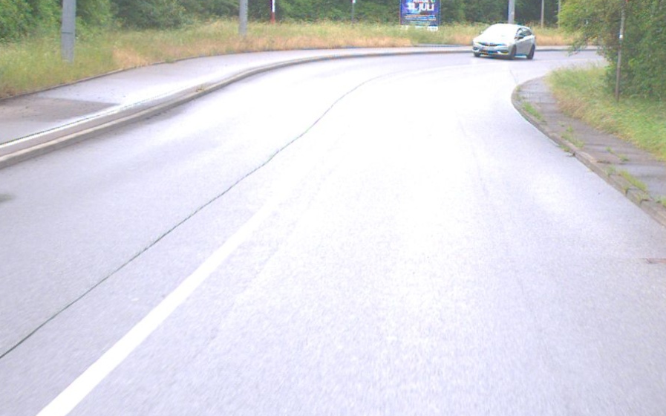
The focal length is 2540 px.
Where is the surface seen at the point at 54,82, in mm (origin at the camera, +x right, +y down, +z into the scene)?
(-5693, -2548, 52307)

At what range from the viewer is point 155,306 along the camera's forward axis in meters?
15.9

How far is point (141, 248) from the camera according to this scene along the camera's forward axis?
20.4 m

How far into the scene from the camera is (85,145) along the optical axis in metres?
36.1

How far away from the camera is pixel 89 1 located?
201 feet

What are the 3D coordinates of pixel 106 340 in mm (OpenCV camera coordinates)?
(-1243, 724, 14103)

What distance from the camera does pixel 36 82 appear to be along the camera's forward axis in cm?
4974

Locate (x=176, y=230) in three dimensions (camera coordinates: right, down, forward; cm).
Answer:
(-136, 20, 2221)

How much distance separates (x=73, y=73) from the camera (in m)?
55.0

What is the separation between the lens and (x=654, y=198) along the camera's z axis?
28.4 metres

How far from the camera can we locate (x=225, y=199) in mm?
26758

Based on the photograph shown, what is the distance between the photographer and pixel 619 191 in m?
30.3
